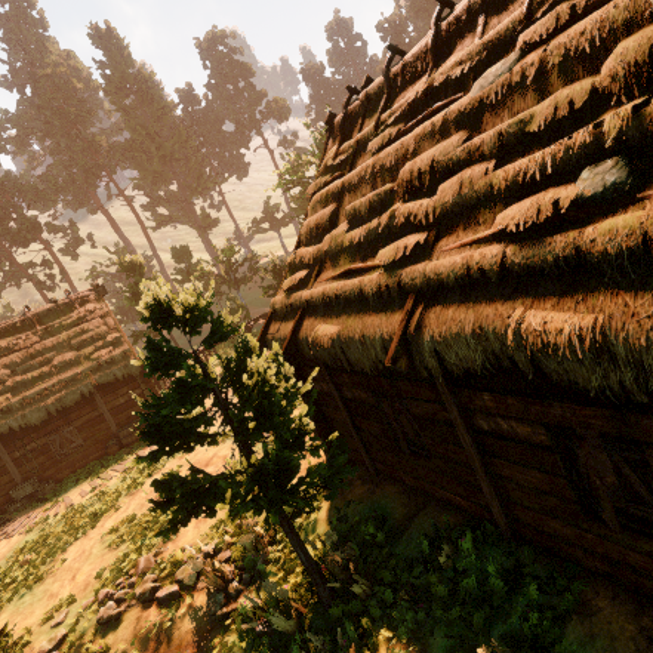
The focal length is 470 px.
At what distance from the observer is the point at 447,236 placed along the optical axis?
6127mm

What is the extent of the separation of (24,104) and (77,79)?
7161 millimetres

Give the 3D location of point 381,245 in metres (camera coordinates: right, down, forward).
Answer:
(0.94, -1.38, 7.76)

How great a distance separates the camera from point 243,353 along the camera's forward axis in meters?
8.78

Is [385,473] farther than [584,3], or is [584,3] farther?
[385,473]

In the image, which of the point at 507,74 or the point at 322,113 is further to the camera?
the point at 322,113

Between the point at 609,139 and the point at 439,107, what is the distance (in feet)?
13.2

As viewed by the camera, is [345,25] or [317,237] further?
[345,25]

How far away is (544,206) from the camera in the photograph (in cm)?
428

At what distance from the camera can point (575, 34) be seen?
184 inches

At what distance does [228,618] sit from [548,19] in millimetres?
11845

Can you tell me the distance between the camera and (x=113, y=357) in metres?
24.7

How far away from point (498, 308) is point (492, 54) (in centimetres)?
426

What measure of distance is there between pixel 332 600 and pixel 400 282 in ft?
19.1

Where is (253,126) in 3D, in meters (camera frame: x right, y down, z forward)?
(-9.20, -26.20, 61.07)

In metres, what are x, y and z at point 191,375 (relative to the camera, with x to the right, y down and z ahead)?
(-1.96, 0.69, 7.46)

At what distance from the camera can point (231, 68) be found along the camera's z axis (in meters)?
60.9

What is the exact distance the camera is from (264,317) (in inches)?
1201

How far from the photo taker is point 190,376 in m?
7.47

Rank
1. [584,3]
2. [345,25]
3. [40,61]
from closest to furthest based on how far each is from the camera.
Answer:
[584,3]
[40,61]
[345,25]

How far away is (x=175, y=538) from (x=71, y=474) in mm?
12462

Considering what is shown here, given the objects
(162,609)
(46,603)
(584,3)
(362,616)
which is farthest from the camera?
(46,603)

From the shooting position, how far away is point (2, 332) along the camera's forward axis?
25.8 metres
